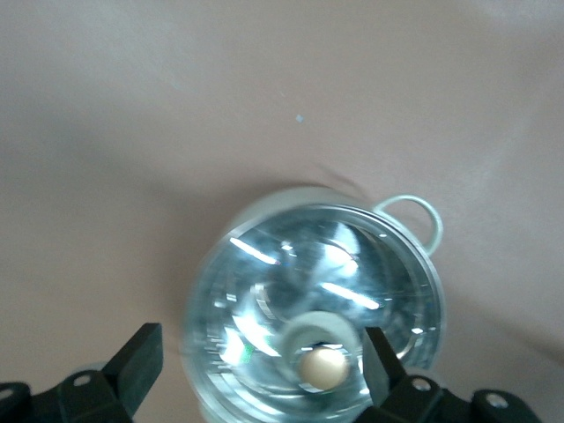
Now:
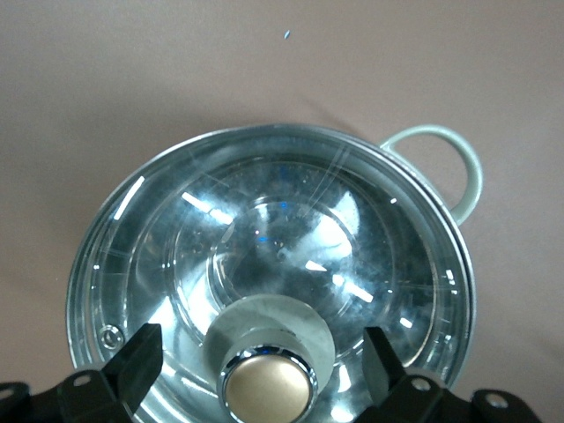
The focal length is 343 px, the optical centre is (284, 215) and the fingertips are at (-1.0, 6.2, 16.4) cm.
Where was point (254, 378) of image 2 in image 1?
[313, 363]
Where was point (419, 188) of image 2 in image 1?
[401, 236]
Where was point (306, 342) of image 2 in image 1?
[339, 340]
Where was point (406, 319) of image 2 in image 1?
[399, 319]
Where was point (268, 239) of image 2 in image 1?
[296, 269]
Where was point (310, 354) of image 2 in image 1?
[345, 345]
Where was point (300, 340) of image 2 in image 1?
[336, 339]
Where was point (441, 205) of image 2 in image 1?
[416, 245]
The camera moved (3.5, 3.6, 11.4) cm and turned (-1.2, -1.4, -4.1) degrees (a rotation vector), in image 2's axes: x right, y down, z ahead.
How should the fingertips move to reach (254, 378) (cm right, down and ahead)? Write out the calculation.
Same point in image 1: (313, 363)
Lens distortion: small
Corrected for the turn = (313, 363) rotated by (1.2, 1.4, 4.1) degrees = (311, 357)
Shift in x = 311 - 254 = 57 px
Pixels from centre = 311 - 284 = 27 px
Depth = (focal length * move right - pixels from centre * move ahead) / shift = (343 * 3.5 - 27 * 11.4) / 57 = (1200.5 - 307.8) / 57 = 892.7 / 57 = 15.7 cm
Right of the camera = (x - centre x) * depth / focal length = (254 - 284) * 15.7 / 343 = -1.4 cm
Down from the camera = (y - centre y) * depth / focal length = (378 - 215) * 15.7 / 343 = 7.5 cm
Offset = (right, down, depth) - fingertips = (-1.4, 7.5, 15.7) - (-1.0, 6.2, 16.4) = (-0.4, 1.3, -0.7) cm
Would closing now pinch that exact spot? maybe
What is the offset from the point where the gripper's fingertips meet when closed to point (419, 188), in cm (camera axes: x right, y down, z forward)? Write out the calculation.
Same point in image 1: (401, 236)
Lens distortion: small
Corrected for the turn = (401, 236) rotated by (1.2, 1.4, 4.1) degrees = (409, 238)
Shift in y = 238 - 188 = 50 px
Pixels from centre = 238 - 215 = 23 px
Depth = (focal length * move down - pixels from centre * move ahead) / shift = (343 * 3.6 - 23 * 11.4) / 50 = (1234.8 - 262.2) / 50 = 972.6 / 50 = 19.5 cm
Right of the camera = (x - centre x) * depth / focal length = (419 - 284) * 19.5 / 343 = 7.7 cm
Down from the camera = (y - centre y) * depth / focal length = (188 - 215) * 19.5 / 343 = -1.5 cm
Offset = (right, down, depth) - fingertips = (7.7, -1.5, 19.5) - (-1.0, 6.2, 16.4) = (8.7, -7.7, 3.1) cm
Would closing now pinch that exact spot? no
